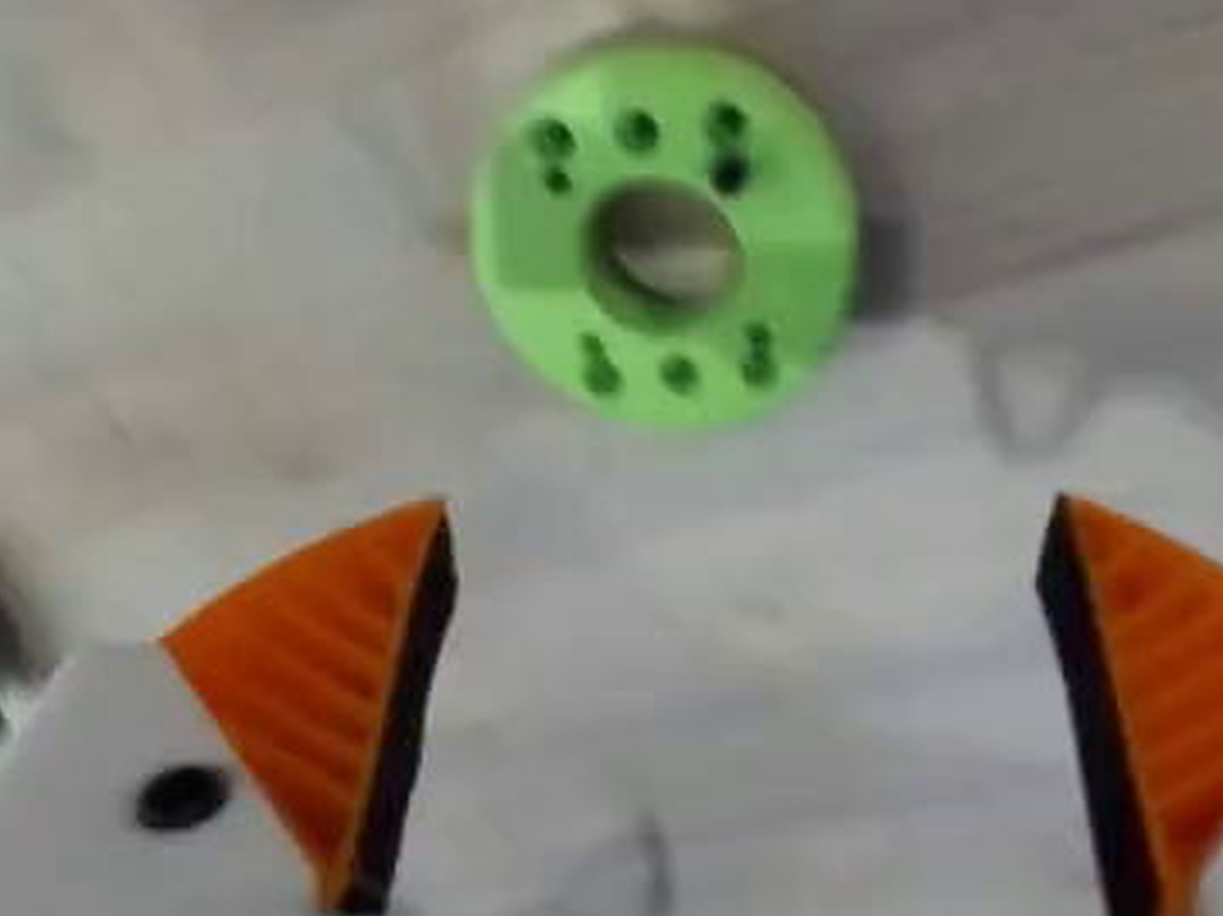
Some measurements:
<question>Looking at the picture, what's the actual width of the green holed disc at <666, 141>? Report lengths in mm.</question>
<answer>About 86 mm</answer>
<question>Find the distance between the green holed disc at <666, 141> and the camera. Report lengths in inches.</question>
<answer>About 10.5 in</answer>
